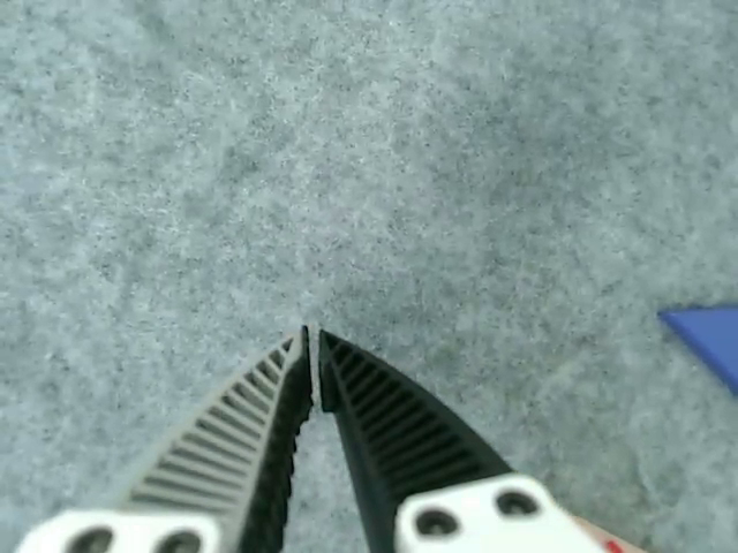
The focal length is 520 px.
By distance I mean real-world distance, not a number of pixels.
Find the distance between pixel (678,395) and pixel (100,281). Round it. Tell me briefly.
Straight-line distance, pixel (678,395) to pixel (100,281): 20 cm.

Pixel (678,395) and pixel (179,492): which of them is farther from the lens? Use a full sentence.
In terms of distance to the camera, between pixel (678,395) and pixel (179,492) the larger belongs to pixel (678,395).

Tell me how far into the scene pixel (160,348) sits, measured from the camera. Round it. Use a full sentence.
The picture puts pixel (160,348) at a depth of 16 cm.

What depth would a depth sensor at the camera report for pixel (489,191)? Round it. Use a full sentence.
Measured from the camera, pixel (489,191) is 18 cm away.

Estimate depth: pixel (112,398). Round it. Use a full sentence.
From the look of it, pixel (112,398) is 16 cm from the camera.

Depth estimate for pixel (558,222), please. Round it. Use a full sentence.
The camera is separated from pixel (558,222) by 18 cm.

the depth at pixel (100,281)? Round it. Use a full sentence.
The camera is separated from pixel (100,281) by 16 cm.

